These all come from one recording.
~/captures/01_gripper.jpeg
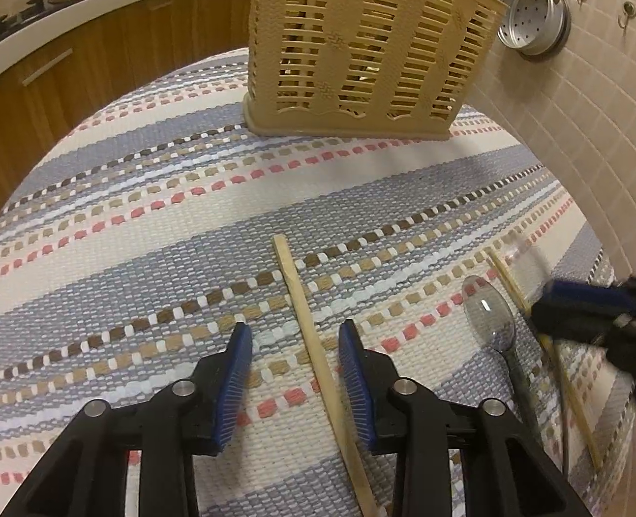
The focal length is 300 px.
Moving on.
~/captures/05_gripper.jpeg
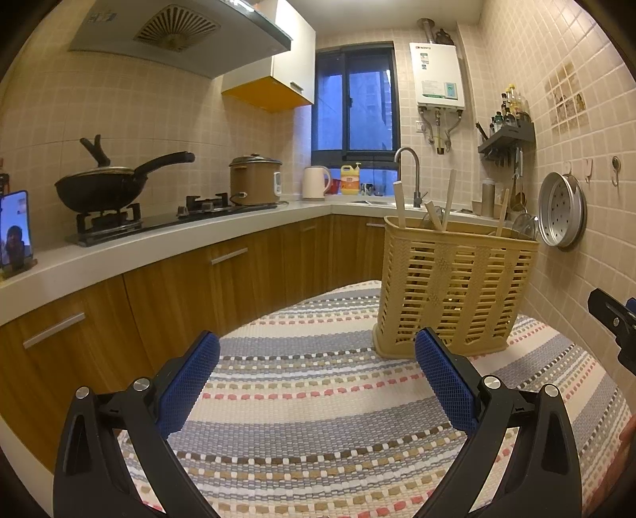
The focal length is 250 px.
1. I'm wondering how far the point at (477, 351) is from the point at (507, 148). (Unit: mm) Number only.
1236
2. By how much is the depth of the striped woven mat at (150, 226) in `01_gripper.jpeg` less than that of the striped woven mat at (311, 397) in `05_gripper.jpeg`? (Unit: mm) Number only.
53
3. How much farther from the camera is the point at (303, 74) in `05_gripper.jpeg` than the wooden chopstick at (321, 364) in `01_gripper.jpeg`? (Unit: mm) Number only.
1081
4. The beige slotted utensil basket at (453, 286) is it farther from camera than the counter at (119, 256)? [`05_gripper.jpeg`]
no
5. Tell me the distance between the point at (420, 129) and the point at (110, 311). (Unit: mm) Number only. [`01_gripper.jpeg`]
259
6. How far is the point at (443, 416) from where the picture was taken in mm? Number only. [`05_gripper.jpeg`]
169
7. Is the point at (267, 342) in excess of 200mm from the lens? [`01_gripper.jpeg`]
no
